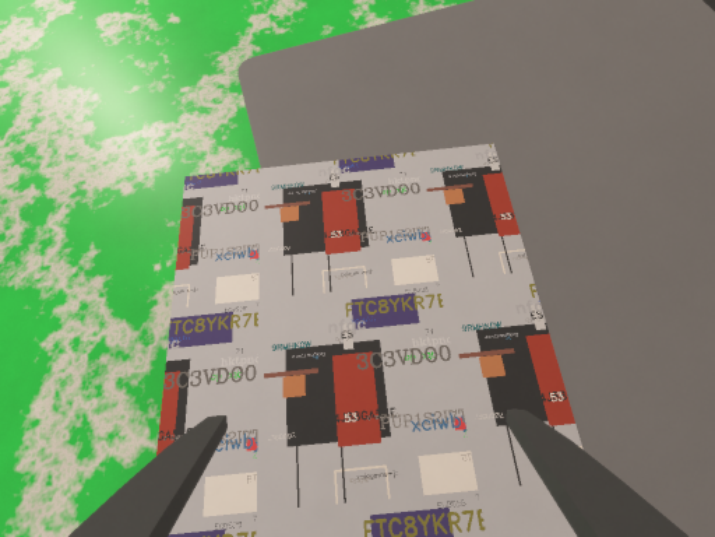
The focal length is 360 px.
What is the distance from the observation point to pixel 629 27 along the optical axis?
0.278 metres

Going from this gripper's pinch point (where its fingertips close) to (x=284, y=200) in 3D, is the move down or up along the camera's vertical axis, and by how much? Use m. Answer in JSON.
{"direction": "up", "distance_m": 0.097}

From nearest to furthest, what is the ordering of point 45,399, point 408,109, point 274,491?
point 274,491 → point 45,399 → point 408,109

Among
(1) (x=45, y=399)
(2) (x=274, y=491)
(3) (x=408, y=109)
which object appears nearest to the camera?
(2) (x=274, y=491)

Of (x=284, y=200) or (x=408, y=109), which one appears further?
(x=408, y=109)

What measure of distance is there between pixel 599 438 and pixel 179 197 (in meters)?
0.278

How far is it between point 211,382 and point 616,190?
0.872ft

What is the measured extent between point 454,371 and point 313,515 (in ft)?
0.318

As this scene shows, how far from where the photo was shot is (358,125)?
0.256 m

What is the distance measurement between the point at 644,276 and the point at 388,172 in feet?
0.527

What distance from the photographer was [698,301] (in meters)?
0.199

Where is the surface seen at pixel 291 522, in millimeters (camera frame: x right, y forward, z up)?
(-31, 170, -119)

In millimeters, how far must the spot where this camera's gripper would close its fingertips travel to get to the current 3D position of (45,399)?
189

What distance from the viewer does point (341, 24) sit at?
29.9 centimetres

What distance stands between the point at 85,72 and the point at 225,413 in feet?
0.972

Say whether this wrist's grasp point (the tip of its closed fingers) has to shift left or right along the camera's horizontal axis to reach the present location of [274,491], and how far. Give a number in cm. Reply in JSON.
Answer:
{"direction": "left", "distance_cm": 4.3}

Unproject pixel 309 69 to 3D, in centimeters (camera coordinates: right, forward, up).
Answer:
(-3.7, 27.8, 15.3)

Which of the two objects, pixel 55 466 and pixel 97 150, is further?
pixel 97 150

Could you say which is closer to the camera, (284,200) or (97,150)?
(284,200)

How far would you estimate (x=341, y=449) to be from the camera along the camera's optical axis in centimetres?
18.0

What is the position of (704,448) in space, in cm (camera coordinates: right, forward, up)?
(16.5, 17.3, -8.6)

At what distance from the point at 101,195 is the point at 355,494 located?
0.806 ft

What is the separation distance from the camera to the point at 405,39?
0.935 feet

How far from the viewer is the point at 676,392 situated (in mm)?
182

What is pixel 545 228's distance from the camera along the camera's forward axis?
0.719 feet

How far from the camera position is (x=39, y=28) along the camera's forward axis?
0.315 metres

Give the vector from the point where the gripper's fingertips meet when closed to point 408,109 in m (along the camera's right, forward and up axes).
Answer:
(0.033, 0.131, 0.166)
